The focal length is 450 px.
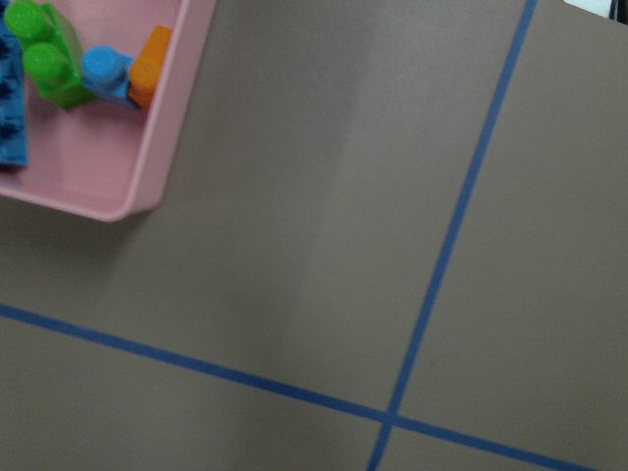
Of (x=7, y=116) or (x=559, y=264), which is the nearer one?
(x=7, y=116)

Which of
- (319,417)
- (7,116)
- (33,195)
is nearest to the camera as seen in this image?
(33,195)

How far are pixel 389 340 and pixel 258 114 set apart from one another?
0.733ft

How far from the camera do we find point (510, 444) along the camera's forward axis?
409mm

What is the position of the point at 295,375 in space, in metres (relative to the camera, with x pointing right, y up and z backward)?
(-0.016, -0.122, -0.389)

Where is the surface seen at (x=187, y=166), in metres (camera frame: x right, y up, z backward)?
(-0.104, 0.056, -0.373)

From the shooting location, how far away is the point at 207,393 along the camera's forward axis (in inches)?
15.04

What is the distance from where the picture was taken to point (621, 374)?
0.417 m

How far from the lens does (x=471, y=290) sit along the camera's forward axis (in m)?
0.401

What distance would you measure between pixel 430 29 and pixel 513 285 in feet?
0.774

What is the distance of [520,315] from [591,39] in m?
0.255

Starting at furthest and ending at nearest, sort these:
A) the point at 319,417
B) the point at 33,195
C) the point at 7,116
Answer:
the point at 319,417 → the point at 7,116 → the point at 33,195

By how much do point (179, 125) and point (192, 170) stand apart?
3.7 centimetres

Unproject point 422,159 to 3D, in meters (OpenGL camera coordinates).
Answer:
(0.094, 0.065, -0.393)

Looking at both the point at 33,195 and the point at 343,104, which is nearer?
the point at 33,195

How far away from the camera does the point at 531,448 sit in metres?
0.411

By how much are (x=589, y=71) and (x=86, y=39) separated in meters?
0.432

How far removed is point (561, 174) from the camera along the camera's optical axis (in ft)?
1.330

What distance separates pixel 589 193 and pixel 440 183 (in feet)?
0.458

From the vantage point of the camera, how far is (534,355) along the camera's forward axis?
0.408 metres

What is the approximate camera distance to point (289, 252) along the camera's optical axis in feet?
1.261

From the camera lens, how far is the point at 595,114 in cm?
40.6

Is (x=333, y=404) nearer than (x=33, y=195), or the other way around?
(x=33, y=195)
